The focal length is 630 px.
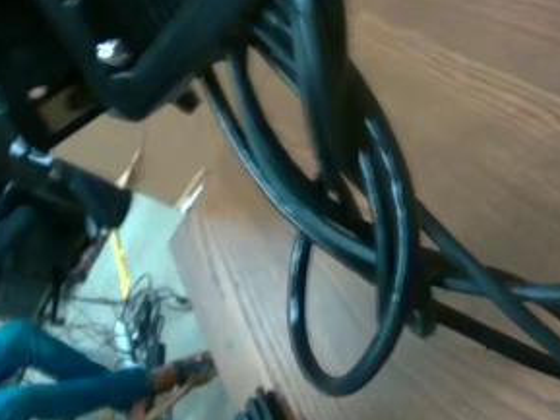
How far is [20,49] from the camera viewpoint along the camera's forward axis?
0.565 feet

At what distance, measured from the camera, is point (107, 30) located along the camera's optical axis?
0.155 meters

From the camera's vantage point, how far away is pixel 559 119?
490 mm

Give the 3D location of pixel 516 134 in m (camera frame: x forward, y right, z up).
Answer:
(0.518, 0.186, 0.059)

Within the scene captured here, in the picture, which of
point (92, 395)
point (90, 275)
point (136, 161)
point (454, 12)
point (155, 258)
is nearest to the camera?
point (454, 12)

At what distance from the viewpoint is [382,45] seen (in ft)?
2.344

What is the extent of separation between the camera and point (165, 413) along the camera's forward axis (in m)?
2.305

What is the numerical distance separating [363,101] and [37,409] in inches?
79.96

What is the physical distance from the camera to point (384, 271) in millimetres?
133

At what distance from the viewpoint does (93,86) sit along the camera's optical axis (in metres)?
0.166

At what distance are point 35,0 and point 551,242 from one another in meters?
0.393

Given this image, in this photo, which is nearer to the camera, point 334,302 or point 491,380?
point 491,380

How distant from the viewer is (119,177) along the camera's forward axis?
90.6 centimetres

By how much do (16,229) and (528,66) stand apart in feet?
11.478

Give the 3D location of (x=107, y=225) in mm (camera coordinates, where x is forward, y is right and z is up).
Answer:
(3731, -1041, -94)

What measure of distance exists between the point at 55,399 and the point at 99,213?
1.892m

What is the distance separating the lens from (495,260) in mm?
486

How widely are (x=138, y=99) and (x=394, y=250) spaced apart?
76 mm

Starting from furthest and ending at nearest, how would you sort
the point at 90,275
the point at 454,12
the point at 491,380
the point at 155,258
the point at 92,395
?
the point at 90,275 > the point at 155,258 > the point at 92,395 > the point at 454,12 > the point at 491,380

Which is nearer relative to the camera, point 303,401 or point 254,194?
point 303,401

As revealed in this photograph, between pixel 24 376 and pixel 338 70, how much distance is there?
7.228 ft

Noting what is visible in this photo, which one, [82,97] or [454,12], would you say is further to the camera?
[454,12]

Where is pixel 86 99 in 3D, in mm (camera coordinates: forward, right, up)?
(184, -57, 33)
